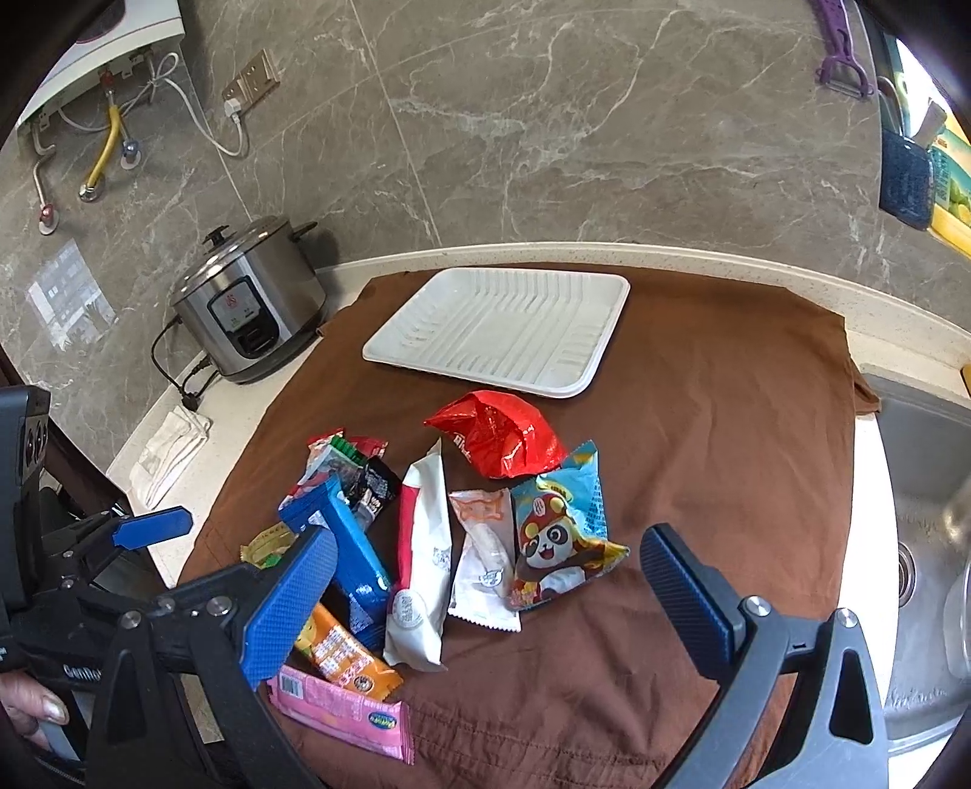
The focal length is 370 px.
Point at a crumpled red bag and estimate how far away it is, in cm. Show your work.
Position in the image: (498, 437)
Edge pixels: (471, 465), (528, 403)
Apparent span = √((528 − 471)² + (465 − 403)²) = 84 px
Actual span ≈ 6.4 cm
Depth = focal length × actual span / apparent span = 370 × 6.4 / 84 = 28.2 cm
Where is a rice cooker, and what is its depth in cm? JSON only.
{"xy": [249, 304], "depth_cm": 43.1}
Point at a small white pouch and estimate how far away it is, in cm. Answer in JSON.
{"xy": [486, 559], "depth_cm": 22.7}
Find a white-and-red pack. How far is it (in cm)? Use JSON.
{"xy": [419, 565], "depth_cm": 21.7}
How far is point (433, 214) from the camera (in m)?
0.472
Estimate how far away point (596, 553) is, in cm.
18.1
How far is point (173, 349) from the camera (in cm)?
52.5
